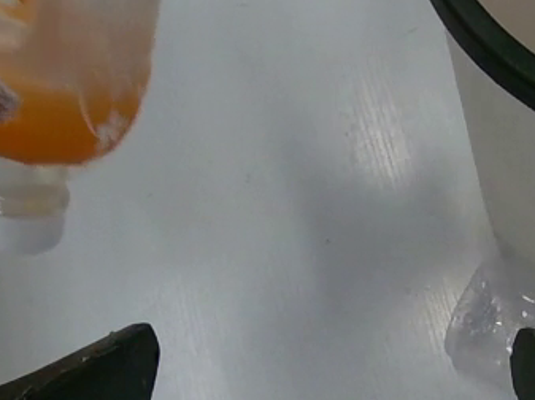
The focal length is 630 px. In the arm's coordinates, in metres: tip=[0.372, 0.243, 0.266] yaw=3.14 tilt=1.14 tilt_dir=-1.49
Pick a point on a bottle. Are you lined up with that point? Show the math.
Bottle: at (29, 8)
Where the gripper would land if lowered vertically: (418, 395)
Offset right in the image ≈ -0.073 m
Offset up in the image ≈ 0.082 m
Image right, in the arm's axes = (cos(yaw), sin(yaw)) = (cos(3.14), sin(3.14)) = (-1.000, 0.002)
Image up, in the arm's axes = (-sin(yaw), cos(yaw)) = (-0.002, -1.000)
Move = offset right · image right + offset up · image up = -0.073 · (-1.000, 0.002) + 0.082 · (-0.002, -1.000) = (0.073, -0.082) m
Target = tip + move = (0.372, 0.243) + (0.073, -0.082) = (0.445, 0.161) m
Length of the move = √(0.073² + (-0.082)²) = 0.110 m
Lined up (within 0.02 m)? 0.110 ≥ 0.02, so no
